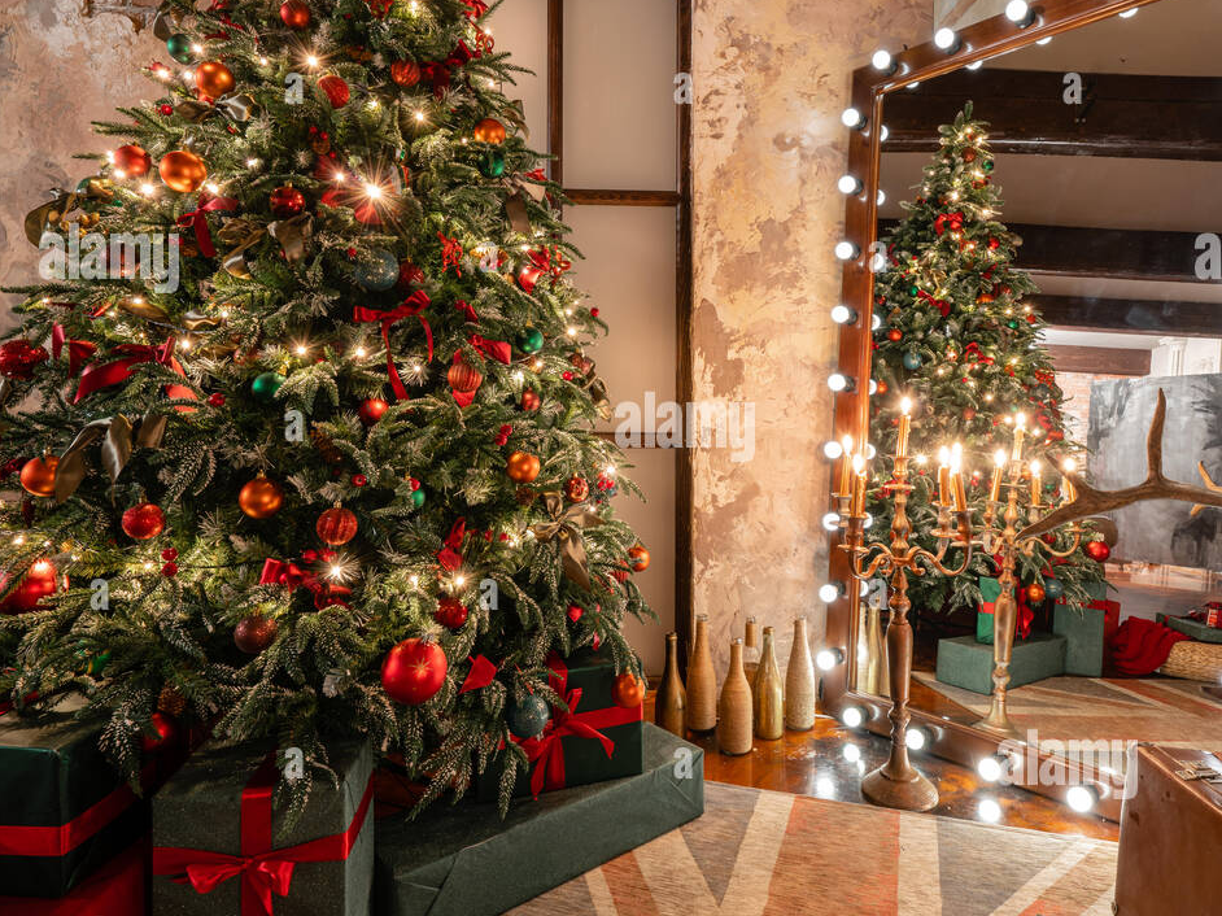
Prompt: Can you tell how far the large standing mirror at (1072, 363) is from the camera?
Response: ~1.72 meters.

